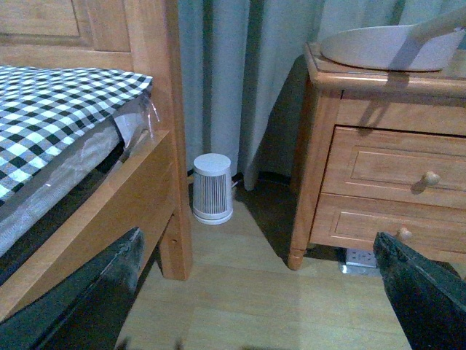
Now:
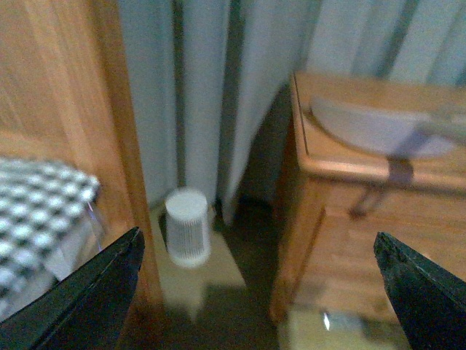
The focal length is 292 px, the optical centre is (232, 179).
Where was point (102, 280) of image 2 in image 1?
on the gripper
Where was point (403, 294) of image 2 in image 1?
on the gripper
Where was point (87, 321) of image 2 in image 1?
on the gripper
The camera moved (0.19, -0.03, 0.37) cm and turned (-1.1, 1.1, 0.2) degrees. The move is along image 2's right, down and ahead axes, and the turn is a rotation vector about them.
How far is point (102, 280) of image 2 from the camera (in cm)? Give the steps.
In image 1: it moves with the camera, so can't triangulate
Estimated depth ≈ 7.6 cm
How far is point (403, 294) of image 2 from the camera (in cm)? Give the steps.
In image 1: it moves with the camera, so can't triangulate
Estimated depth ≈ 8.6 cm
